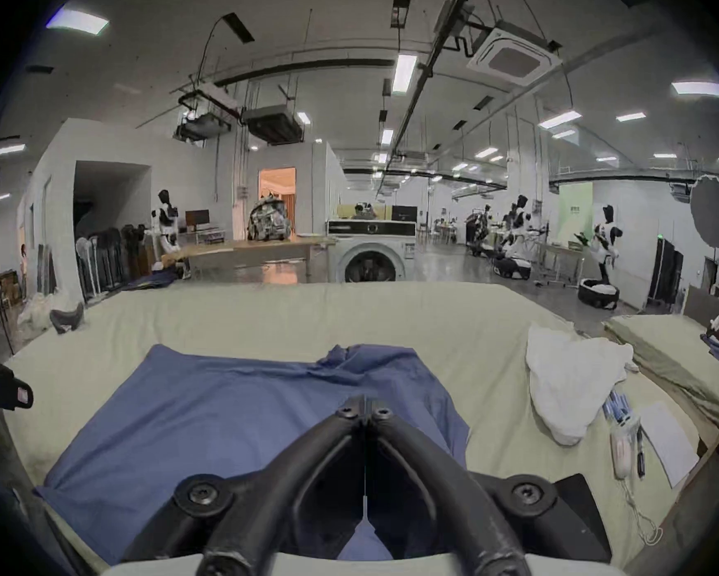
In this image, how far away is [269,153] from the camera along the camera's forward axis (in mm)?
5710

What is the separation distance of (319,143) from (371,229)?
18.764 ft

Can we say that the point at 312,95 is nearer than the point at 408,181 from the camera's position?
Yes

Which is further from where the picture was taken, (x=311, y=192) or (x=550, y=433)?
(x=311, y=192)

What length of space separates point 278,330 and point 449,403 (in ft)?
1.449

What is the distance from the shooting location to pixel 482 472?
209mm

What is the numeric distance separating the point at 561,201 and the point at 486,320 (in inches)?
212.17

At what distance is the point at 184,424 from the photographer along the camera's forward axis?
0.261 m

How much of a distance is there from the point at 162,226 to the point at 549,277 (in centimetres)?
724.3

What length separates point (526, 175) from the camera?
16.005 feet

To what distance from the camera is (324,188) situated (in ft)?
19.828

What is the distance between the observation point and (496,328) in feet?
1.917

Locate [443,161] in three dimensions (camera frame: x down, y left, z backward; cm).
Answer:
(-464.5, -304.5, -742.9)

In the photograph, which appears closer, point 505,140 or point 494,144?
point 505,140

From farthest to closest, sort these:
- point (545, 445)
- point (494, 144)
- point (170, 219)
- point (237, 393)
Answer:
point (494, 144) > point (170, 219) > point (237, 393) > point (545, 445)

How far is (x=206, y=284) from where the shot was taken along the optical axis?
97.6 centimetres

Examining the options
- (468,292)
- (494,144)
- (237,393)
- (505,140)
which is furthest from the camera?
(494,144)

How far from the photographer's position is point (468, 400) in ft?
1.116

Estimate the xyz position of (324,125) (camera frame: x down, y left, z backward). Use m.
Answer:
(-5.939, 1.308, -7.216)

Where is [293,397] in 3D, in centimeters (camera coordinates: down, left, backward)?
(18.4, 11.2, -35.9)

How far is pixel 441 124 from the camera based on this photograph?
23.532 ft

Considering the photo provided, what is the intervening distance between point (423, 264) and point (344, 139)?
6000 mm

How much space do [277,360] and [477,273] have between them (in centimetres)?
446.0
